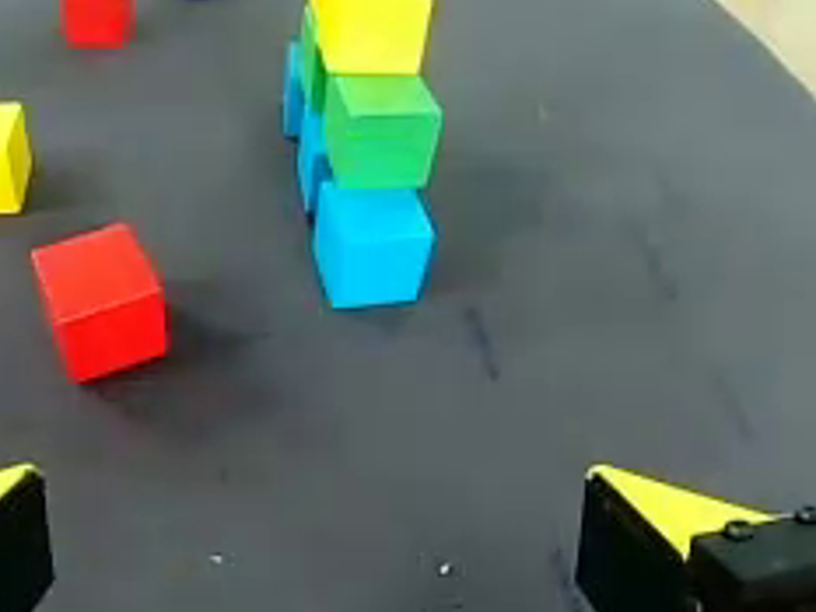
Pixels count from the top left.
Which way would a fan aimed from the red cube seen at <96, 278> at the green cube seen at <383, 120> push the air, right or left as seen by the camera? right
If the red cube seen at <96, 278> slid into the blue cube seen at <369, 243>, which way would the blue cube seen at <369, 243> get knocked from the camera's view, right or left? right
